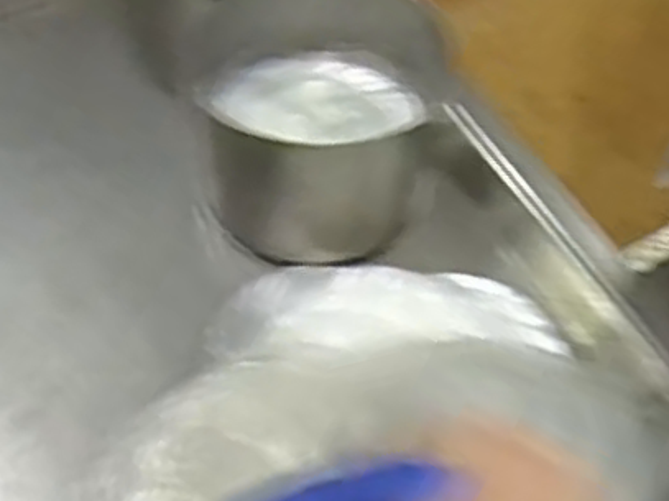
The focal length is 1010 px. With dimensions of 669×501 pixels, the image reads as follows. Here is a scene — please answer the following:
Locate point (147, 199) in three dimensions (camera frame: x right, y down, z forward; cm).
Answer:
(-11.3, -3.2, 61.5)

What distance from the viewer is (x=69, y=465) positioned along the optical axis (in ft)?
1.70

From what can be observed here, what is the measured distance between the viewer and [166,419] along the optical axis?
52.8 centimetres

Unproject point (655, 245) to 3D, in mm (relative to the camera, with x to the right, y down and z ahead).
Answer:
(402, -8, 1255)

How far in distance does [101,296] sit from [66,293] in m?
0.02

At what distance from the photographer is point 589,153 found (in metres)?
1.66

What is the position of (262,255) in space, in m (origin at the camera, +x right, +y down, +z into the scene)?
(-0.042, 0.002, 0.602)

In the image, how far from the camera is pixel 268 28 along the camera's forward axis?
62.0 centimetres

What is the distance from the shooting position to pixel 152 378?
1.798 feet

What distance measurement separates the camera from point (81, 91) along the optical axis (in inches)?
26.27

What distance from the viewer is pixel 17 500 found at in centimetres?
50.8

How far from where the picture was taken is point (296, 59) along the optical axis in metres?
0.64

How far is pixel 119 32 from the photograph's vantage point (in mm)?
676
